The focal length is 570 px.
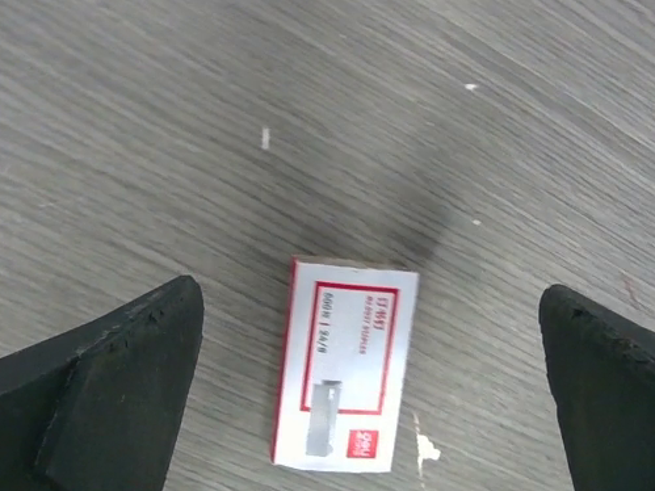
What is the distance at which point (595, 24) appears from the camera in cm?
18.4

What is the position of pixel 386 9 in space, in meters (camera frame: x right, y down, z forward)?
(0.019, -0.075, 0.178)

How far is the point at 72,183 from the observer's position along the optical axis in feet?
0.59

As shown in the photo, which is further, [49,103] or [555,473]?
[555,473]

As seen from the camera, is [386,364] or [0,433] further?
[386,364]

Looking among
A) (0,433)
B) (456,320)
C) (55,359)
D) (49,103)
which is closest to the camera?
(0,433)

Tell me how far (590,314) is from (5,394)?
10.3cm

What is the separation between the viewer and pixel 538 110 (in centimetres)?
18.7

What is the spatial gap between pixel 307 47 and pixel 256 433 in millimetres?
128

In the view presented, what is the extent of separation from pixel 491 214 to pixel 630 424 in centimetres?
10.5

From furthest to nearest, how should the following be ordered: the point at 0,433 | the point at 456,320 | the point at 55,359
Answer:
1. the point at 456,320
2. the point at 55,359
3. the point at 0,433

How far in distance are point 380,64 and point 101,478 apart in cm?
13.7

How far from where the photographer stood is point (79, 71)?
6.84 inches

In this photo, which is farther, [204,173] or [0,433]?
[204,173]

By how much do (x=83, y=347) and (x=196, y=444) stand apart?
4.12 inches

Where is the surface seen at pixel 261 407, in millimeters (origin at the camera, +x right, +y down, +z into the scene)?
(-21, 54, 194)

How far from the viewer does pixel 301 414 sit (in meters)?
0.18

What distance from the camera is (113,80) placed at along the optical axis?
0.17m

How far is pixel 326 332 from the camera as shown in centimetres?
17.9

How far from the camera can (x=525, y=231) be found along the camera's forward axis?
0.632 ft

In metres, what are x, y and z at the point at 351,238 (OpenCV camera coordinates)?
(0.008, -0.002, 0.188)

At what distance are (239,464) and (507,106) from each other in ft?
0.49

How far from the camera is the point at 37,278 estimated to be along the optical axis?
18.2 cm
